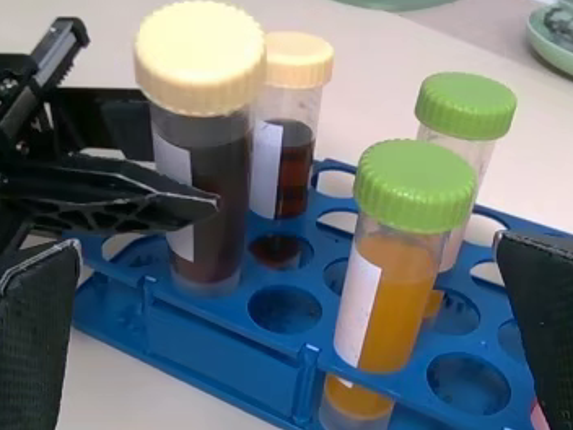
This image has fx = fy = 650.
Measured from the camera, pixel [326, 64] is 25 centimetres away.
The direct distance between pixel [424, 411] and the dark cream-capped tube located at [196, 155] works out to 11 centimetres.
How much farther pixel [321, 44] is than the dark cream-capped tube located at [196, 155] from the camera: 7 centimetres.
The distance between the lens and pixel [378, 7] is 69 centimetres.
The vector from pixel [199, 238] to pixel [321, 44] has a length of 10 centimetres.
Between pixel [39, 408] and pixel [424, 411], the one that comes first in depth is pixel [39, 408].
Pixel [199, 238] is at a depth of 22 centimetres.
